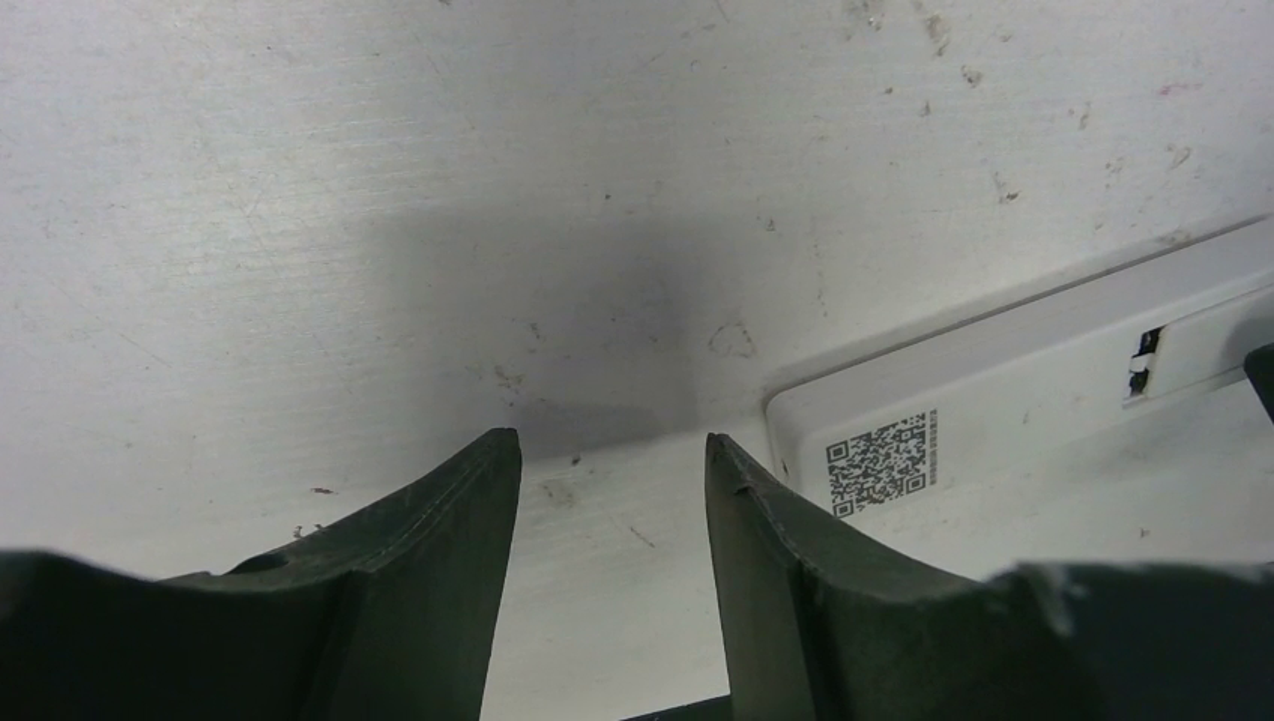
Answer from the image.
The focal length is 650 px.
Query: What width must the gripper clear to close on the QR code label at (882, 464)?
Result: 1.1 inches
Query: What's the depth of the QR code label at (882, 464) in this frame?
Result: 6.2 inches
